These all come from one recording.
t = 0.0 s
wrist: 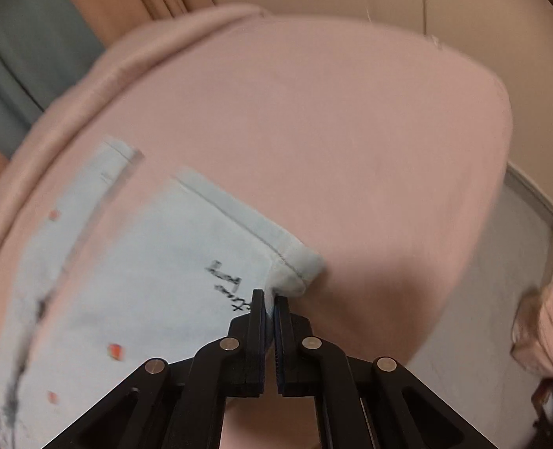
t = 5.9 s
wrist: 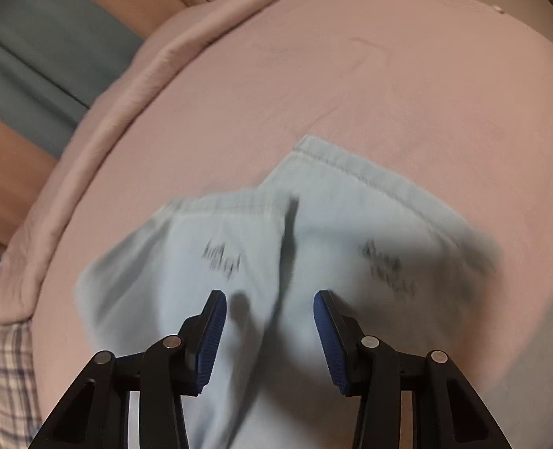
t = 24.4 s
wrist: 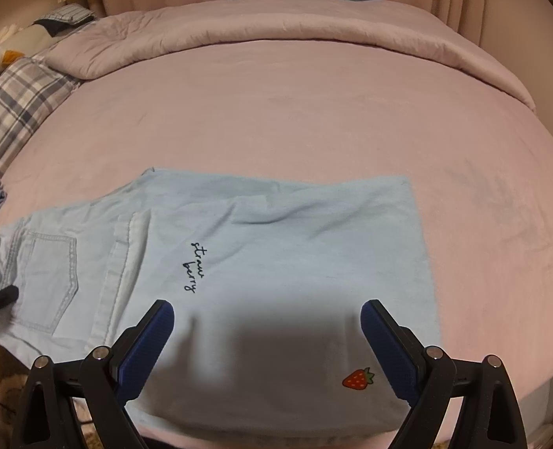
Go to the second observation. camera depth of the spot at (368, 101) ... 16.4cm
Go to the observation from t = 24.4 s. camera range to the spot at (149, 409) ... 10.7cm
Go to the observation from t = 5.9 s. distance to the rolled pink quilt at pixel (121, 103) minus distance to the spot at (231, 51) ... 7.7cm
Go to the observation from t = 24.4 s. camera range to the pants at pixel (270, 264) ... 15.7cm
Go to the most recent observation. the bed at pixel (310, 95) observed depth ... 29.7cm
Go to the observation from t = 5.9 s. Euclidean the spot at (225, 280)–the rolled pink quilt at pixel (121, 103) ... 56.0cm
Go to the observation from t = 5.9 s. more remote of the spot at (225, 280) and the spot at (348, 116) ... the spot at (348, 116)
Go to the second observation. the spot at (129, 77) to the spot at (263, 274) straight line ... 92.2cm
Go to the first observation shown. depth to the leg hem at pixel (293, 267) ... 12.9cm
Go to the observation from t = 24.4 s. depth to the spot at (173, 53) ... 51.3cm
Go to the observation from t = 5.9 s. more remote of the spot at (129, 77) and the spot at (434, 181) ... the spot at (129, 77)
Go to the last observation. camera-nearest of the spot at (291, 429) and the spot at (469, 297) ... the spot at (291, 429)
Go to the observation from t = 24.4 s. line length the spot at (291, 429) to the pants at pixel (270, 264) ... 10.7cm
